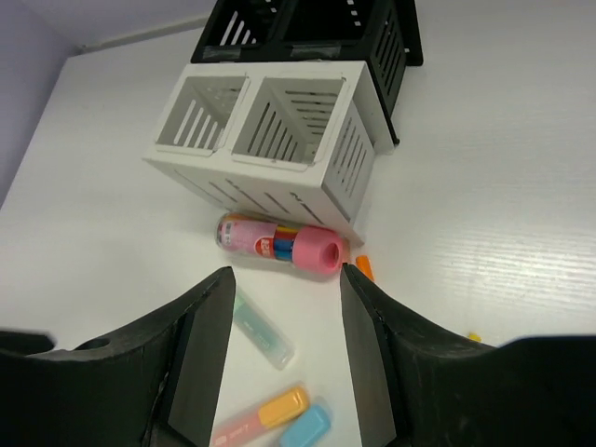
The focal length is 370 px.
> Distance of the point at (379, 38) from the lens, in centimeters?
28.6
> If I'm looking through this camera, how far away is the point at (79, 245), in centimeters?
53.5
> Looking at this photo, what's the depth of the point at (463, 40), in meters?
0.395
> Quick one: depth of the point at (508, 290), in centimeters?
29.8
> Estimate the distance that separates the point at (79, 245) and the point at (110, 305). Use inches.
5.0
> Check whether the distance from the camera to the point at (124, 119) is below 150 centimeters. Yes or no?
Yes.
